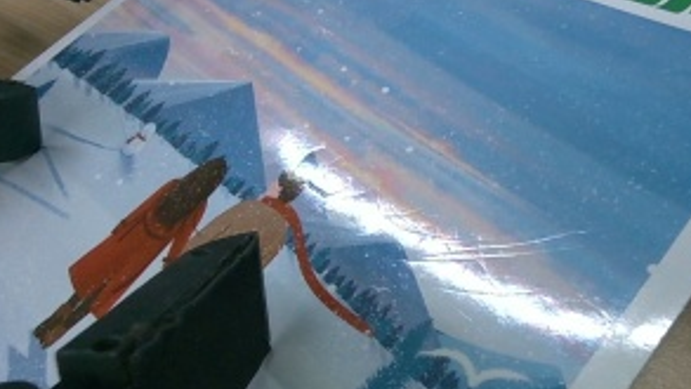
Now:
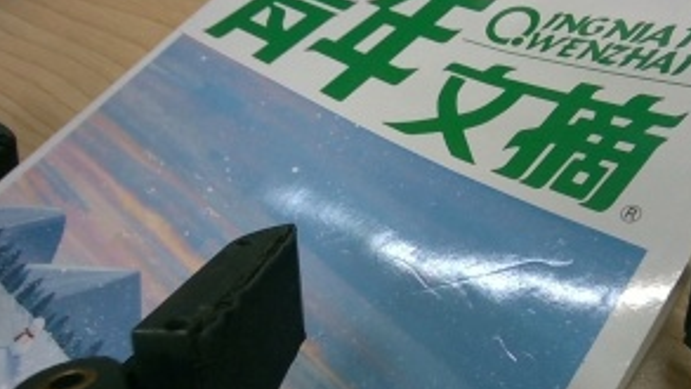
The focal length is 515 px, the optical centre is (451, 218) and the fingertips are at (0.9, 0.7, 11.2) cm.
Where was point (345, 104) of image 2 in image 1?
out of view
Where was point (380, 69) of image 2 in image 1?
out of view
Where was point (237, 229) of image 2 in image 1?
[352, 46]
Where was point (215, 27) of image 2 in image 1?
out of view
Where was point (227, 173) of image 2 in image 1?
out of view
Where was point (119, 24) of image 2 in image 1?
out of view
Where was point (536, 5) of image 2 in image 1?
out of view
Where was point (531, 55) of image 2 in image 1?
out of view
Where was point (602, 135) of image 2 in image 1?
out of view
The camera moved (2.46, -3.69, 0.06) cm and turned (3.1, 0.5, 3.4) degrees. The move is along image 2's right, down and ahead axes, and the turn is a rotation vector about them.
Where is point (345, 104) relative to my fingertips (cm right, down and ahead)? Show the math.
Match in image 1: out of view, so can't triangulate
Estimated depth ≈ 14.0 cm
Right of the camera = (x − centre x) × depth / focal length = (345 − 451) × 14.0 / 515 = -2.9 cm
Down from the camera = (y − centre y) × depth / focal length = (104 − 218) × 14.0 / 515 = -3.1 cm
From the fingertips = (right, down, depth) − fingertips = (-2.9, -3.1, 14.0) − (0.9, 0.7, 11.2) = (-3.8, -3.8, 2.8) cm
Between the fingers? no
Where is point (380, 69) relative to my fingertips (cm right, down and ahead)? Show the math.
Match in image 1: out of view, so can't triangulate
Estimated depth ≈ 14.7 cm
Right of the camera = (x − centre x) × depth / focal length = (380 − 451) × 14.7 / 515 = -2.0 cm
Down from the camera = (y − centre y) × depth / focal length = (69 − 218) × 14.7 / 515 = -4.3 cm
From the fingertips = (right, down, depth) − fingertips = (-2.0, -4.3, 14.7) − (0.9, 0.7, 11.2) = (-2.9, -5.0, 3.5) cm
Between the fingers? no
